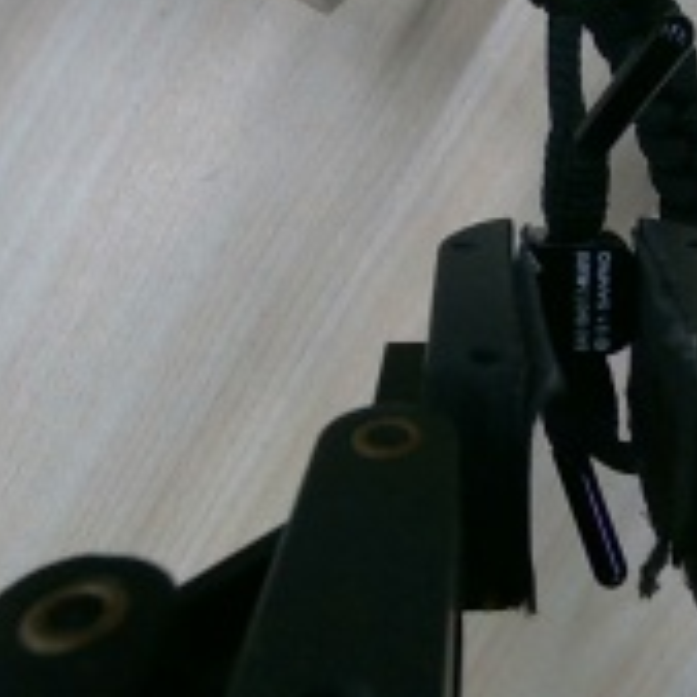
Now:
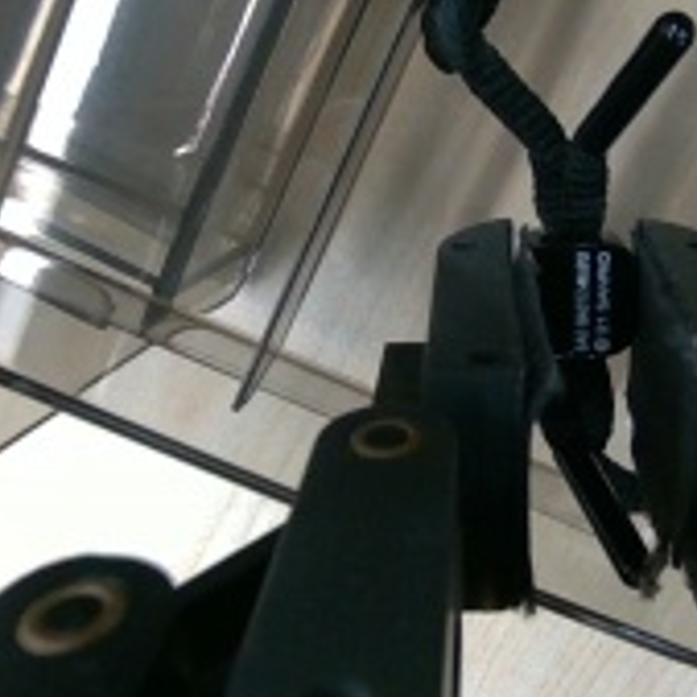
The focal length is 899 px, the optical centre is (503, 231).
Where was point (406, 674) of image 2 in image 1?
on the gripper
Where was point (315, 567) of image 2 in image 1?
on the gripper
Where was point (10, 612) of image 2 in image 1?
on the gripper
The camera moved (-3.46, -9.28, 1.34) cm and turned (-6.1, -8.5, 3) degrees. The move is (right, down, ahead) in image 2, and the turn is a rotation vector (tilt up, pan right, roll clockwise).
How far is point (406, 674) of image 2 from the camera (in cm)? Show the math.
In image 1: it moves with the camera, so can't triangulate
Estimated depth ≈ 5.1 cm
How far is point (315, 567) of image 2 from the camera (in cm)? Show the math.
In image 1: it moves with the camera, so can't triangulate
Estimated depth ≈ 5.9 cm
